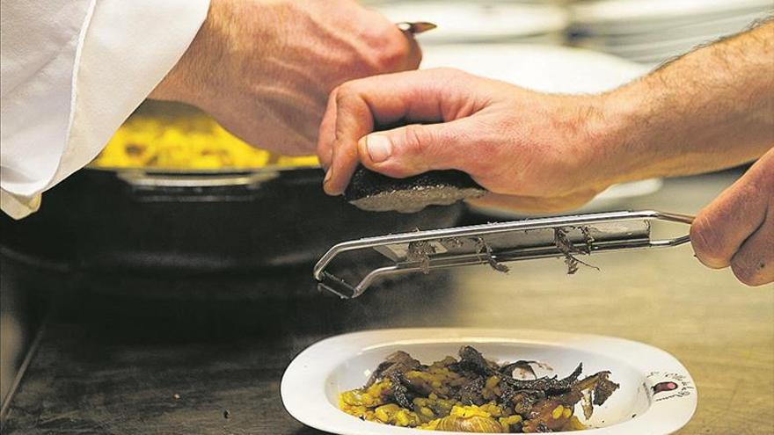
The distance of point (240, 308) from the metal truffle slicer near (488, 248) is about 23cm.
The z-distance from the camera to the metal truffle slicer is 85cm.
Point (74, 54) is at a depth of 87cm.
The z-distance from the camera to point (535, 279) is 109cm.
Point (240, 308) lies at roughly 103cm from the camera.
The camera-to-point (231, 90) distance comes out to 98cm.
